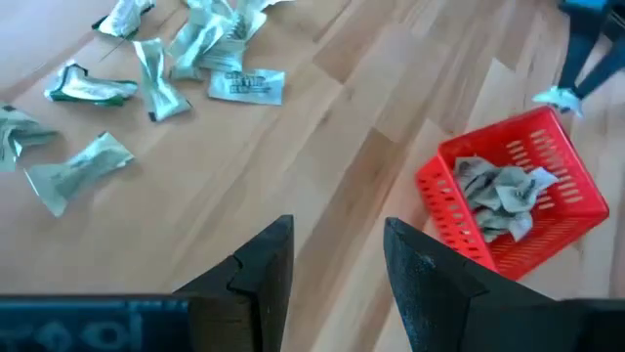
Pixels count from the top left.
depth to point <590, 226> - 270 mm
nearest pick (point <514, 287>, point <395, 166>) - Point <514, 287>
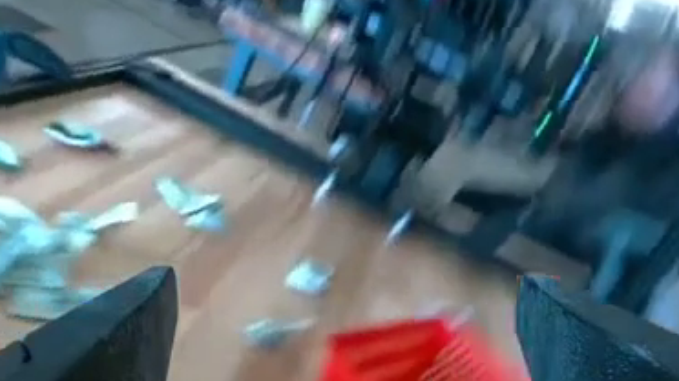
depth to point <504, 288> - 751 mm
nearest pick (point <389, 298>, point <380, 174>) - Point <389, 298>
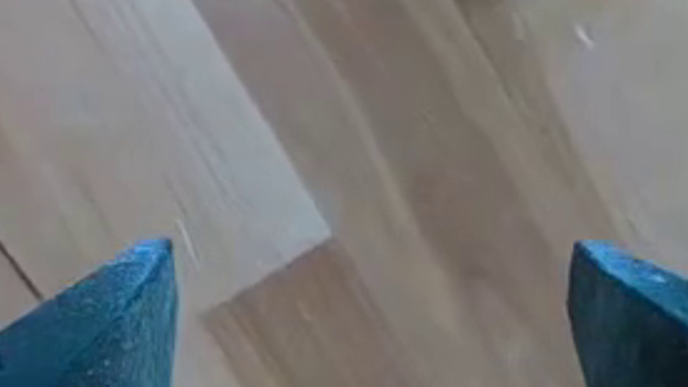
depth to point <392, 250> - 169 mm
